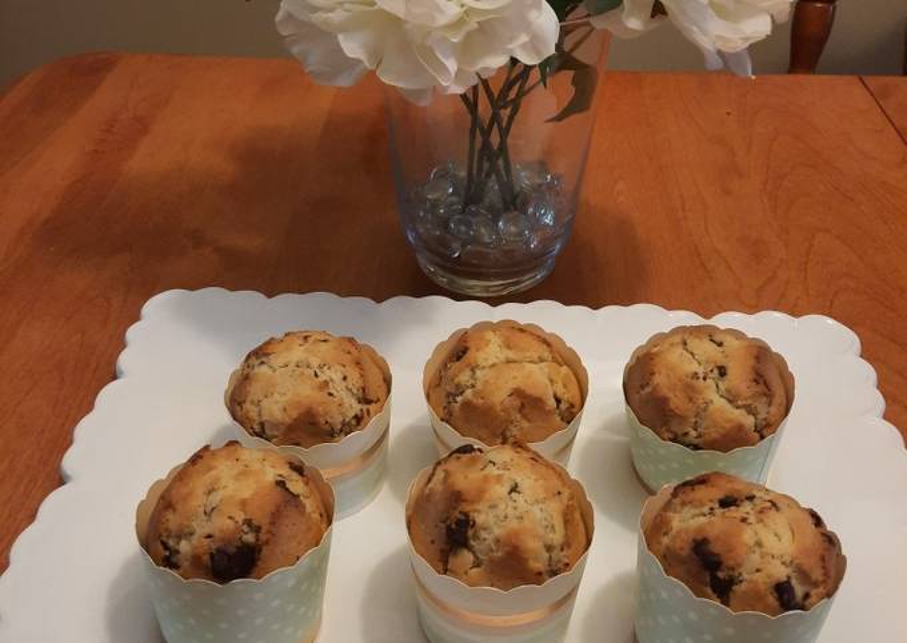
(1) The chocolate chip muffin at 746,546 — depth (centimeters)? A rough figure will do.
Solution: The depth is 56 centimeters.
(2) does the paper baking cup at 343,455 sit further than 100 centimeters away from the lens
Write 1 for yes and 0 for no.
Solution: 0
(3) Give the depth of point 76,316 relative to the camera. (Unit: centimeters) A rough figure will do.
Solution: Approximately 74 centimeters.
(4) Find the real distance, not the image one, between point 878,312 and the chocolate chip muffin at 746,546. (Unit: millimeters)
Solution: Approximately 232 millimeters.
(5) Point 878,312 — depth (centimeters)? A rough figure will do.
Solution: The depth is 75 centimeters.
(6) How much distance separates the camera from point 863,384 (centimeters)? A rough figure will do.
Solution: I'd say 69 centimeters.
